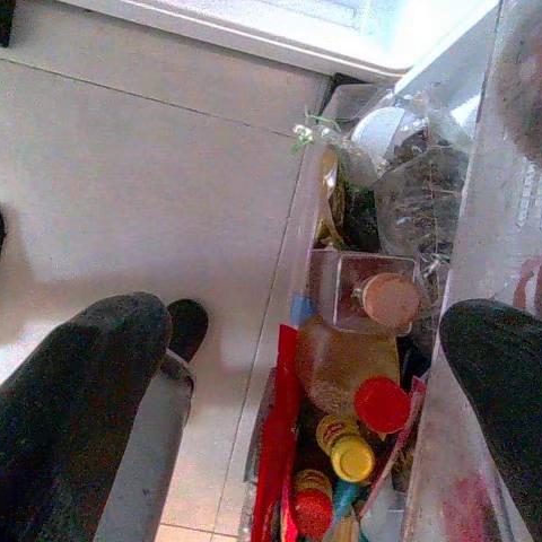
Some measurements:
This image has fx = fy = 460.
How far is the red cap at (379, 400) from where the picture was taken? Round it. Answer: About 33 cm from the camera.
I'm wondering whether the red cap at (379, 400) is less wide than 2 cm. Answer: No
